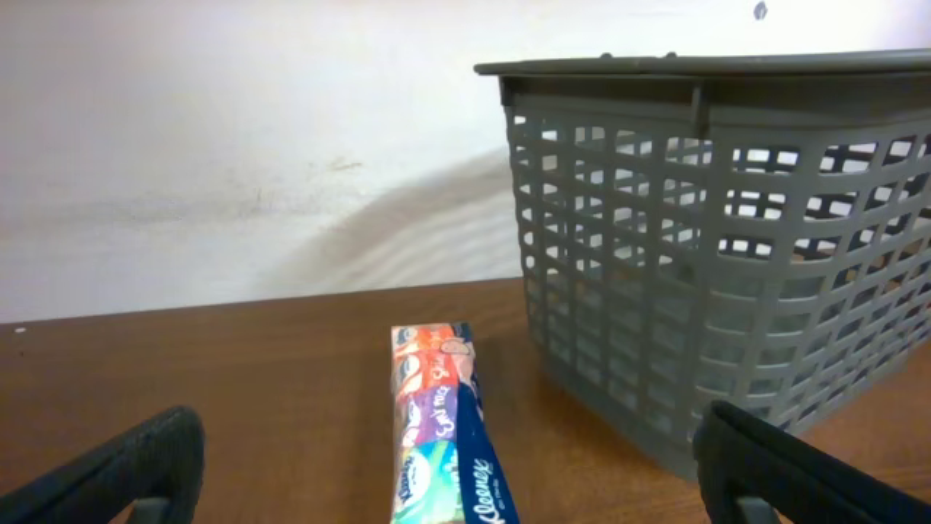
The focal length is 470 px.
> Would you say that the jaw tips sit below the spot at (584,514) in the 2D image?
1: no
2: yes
1
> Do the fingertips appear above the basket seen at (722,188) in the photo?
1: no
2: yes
1
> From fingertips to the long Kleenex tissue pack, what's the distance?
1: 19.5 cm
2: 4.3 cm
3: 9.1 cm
1
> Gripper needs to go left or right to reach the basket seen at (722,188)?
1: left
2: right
2
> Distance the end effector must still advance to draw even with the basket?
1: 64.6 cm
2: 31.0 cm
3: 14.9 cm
3
